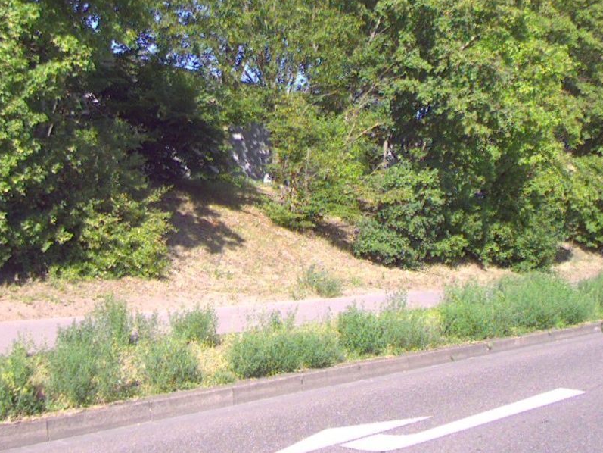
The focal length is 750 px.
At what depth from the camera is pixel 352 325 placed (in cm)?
883

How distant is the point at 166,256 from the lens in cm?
1410

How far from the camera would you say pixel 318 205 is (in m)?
18.2

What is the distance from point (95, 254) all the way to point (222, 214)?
580 cm

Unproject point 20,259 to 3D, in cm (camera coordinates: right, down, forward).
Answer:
(-435, 49, 1111)

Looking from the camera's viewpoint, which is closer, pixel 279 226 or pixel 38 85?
pixel 38 85

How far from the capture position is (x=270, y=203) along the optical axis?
62.2 ft

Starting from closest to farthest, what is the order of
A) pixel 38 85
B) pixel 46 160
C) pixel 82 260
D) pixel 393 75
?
pixel 38 85, pixel 46 160, pixel 82 260, pixel 393 75

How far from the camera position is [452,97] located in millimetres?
17193

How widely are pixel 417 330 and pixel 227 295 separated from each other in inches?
174

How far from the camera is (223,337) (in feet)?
30.0

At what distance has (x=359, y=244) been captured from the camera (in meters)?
18.8

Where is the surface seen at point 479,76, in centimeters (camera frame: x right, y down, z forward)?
(400, -334, 1859)

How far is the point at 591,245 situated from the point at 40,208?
80.3 ft

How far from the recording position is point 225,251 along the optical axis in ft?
51.3

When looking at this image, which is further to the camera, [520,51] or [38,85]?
[520,51]

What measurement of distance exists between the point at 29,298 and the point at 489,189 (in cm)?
1635

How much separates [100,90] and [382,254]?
26.2ft

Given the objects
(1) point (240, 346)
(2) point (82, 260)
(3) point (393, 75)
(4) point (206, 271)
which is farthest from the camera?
(3) point (393, 75)

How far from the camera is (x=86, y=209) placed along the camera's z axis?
12057 millimetres

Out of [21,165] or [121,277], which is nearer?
[21,165]

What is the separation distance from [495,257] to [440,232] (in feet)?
9.41

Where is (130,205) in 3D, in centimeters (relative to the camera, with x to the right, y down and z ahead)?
(-297, -34, 1277)
